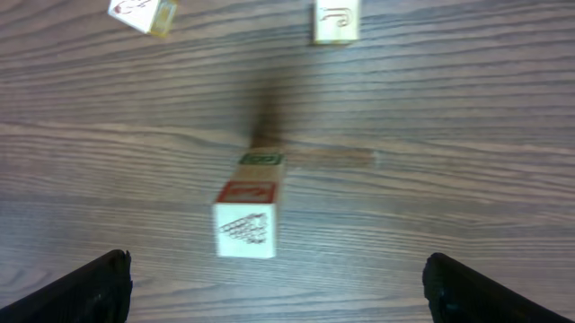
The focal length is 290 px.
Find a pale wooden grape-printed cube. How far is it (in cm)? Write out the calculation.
Position in the image: (336, 30)
Edge pixels: (314, 22), (359, 22)
Apparent span = 359 - 314 = 45 px
True span ≈ 3.0 cm
Depth = focal length * true span / apparent span = 290 * 3.0 / 45 = 19.3 cm
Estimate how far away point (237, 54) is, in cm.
23.4
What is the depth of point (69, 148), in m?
0.268
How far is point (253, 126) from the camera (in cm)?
25.0
